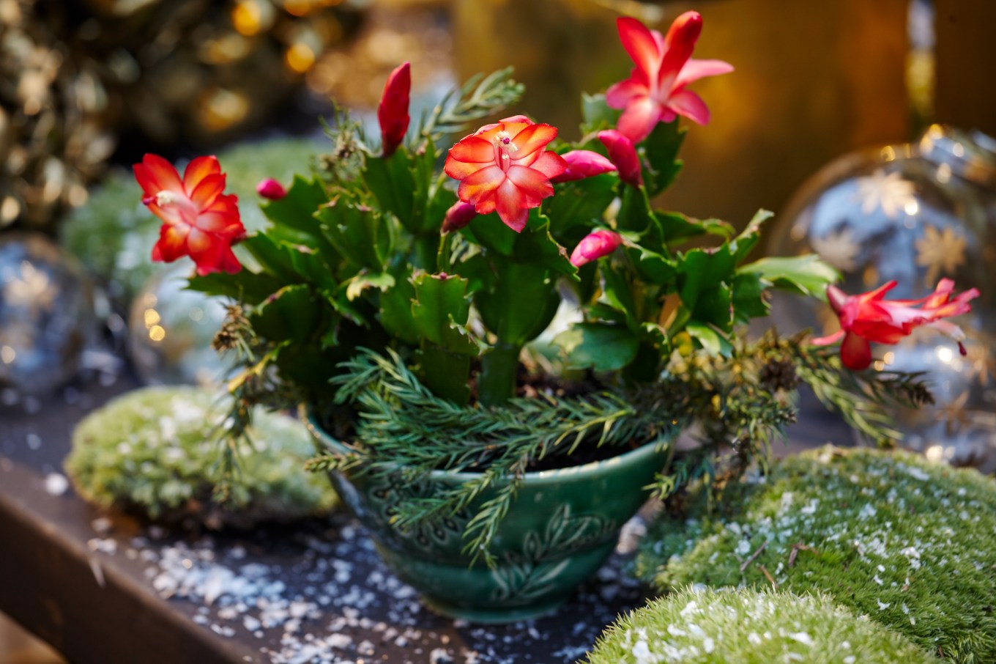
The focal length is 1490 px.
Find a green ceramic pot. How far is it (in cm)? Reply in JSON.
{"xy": [523, 539], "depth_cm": 61.1}
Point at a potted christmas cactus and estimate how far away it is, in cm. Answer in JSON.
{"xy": [517, 323], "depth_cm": 60.2}
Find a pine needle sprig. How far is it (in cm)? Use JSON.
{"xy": [470, 104], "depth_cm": 63.5}
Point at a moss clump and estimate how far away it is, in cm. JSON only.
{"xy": [749, 633], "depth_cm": 51.9}
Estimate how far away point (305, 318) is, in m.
0.621
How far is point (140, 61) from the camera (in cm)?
121.4
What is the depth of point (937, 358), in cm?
75.0
